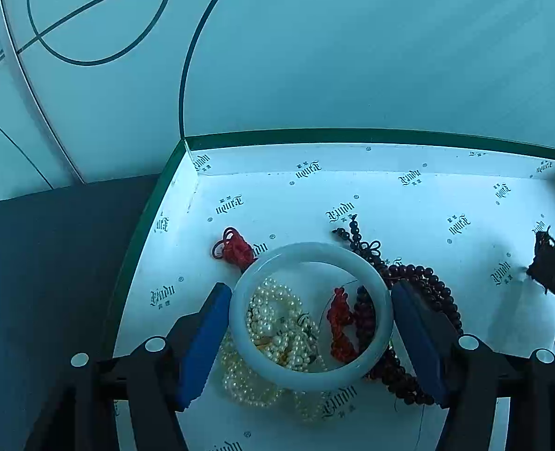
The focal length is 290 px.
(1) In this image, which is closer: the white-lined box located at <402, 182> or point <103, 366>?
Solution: Of the white-lined box located at <402, 182> and point <103, 366>, nearest the camera position is point <103, 366>.
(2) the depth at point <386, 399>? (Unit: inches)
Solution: The z-distance from the camera to point <386, 399> is 4.3 inches.
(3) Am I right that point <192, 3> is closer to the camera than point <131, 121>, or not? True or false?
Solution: true
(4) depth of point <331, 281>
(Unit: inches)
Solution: The distance from the camera to point <331, 281> is 5.7 inches.
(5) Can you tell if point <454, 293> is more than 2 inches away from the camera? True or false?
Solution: true
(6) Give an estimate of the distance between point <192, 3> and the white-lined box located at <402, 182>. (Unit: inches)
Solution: A straight line from point <192, 3> to the white-lined box located at <402, 182> would be 7.6 inches long.
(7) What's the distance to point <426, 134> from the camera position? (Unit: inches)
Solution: Seen from the camera, point <426, 134> lies at a depth of 6.5 inches.
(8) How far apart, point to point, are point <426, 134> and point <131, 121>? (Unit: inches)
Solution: The estimated distance from point <131, 121> to point <426, 134> is 9.4 inches.
